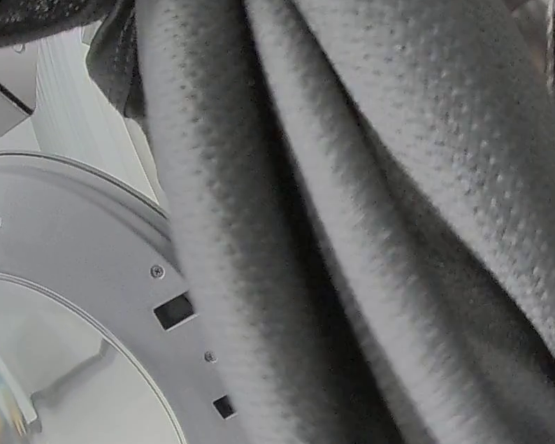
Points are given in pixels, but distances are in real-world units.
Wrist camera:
the spot at <65, 289> distance from the spot at <154, 270>	68 mm
real distance the spot at <523, 20> to the spot at <66, 257>	454 mm
Distance (the spot at <79, 192>, the spot at <84, 298>)	69 mm
depth to the spot at <66, 257>	244 mm
distance from camera to the spot at <523, 20>	303 mm
the spot at <135, 318> distance from viewpoint	245 mm
